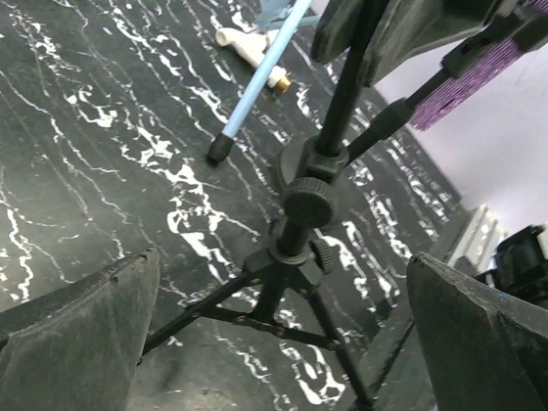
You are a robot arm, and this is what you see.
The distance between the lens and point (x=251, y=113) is 50.2cm.
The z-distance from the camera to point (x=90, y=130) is 35.7cm.
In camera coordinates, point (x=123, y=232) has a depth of 32.8cm.
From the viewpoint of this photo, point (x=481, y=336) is 9.2cm away.
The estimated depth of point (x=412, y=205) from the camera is 62.3cm.
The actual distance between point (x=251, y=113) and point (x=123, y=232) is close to 23.5cm.
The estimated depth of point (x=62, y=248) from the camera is 29.4cm.
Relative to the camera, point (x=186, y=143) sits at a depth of 41.4cm.
